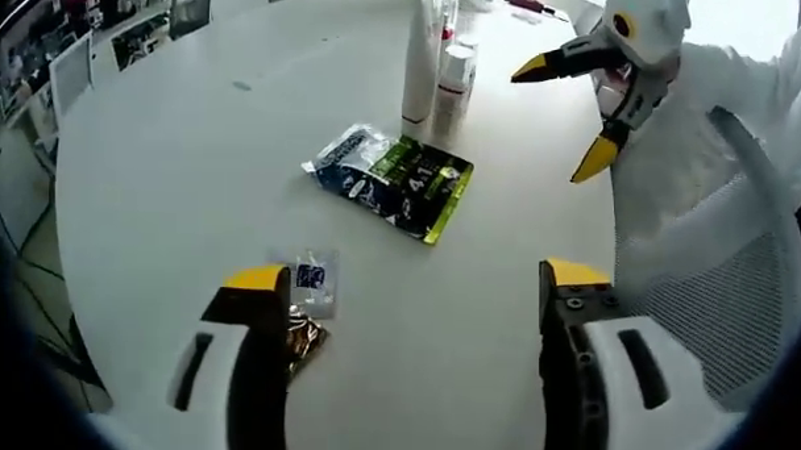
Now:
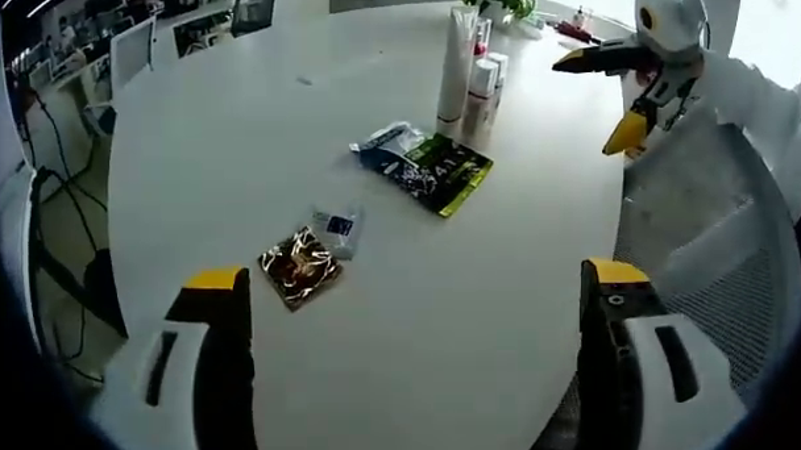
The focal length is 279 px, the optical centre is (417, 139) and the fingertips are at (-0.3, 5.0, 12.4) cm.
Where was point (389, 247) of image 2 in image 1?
[373, 293]
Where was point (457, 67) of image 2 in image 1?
[424, 58]
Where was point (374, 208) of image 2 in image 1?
[347, 243]
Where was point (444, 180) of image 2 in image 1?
[422, 196]
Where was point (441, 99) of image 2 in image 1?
[406, 96]
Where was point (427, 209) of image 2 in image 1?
[408, 237]
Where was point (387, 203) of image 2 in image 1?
[361, 234]
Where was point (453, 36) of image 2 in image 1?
[419, 21]
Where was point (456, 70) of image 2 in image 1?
[422, 61]
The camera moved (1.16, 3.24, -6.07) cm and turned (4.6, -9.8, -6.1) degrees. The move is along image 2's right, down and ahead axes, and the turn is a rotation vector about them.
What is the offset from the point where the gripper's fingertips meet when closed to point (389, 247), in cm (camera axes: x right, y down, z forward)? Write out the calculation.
In image 1: (373, 293)
Lens distortion: too large to triangulate
Estimated depth ≈ 24.9 cm
Right of the camera ≈ -2.7 cm
Down from the camera ≈ 10.2 cm
From the fingertips = (right, down, depth) - fingertips = (-2.7, 10.2, 24.9) - (-0.3, 5.0, 12.4) = (-2.4, 5.2, 12.5) cm
If I closed now, would that point be between the fingertips? no
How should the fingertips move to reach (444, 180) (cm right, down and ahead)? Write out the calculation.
In image 1: (422, 196)
Lens distortion: small
Corrected for the turn = (422, 196) rotated by (-4.6, 9.8, 6.1) degrees = (463, 224)
Parallax in y = 224 - 180 = 44 px
Pixels from centre = 224 - 139 = 85 px
Depth = (focal length × move down - pixels from centre × move ahead) / parallax = (279 × 3.24 - 85 × (-6.07)) / 44 = (903.96 - (-515.95)) / 44 = 1419.91 / 44 = 32.3 cm
Right of the camera ≈ 3.2 cm
Down from the camera ≈ 4.9 cm
From the fingertips = (right, down, depth) - fingertips = (3.2, 4.9, 32.3) - (-0.3, 5.0, 12.4) = (3.5, -0.1, 19.9) cm
If I closed now, would that point be between the fingertips? no
